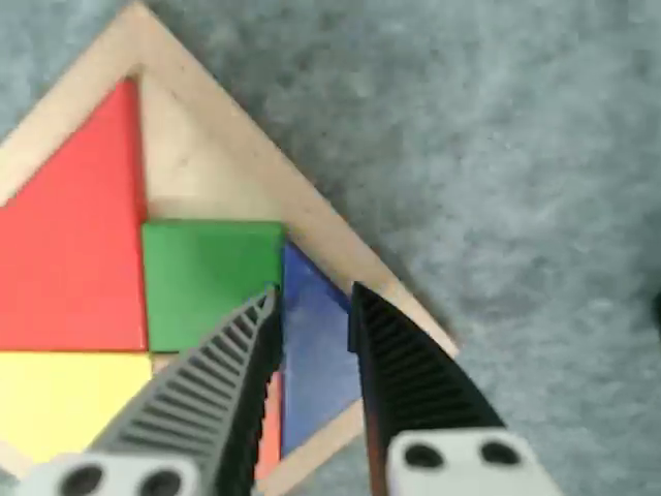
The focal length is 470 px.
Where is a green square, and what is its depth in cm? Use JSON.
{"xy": [205, 266], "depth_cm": 12.4}
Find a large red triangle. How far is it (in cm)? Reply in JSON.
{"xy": [69, 226], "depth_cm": 11.9}
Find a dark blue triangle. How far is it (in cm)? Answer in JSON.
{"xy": [320, 372], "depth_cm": 13.7}
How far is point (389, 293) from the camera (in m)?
0.130
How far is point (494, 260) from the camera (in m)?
0.130
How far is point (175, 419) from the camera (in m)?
0.084
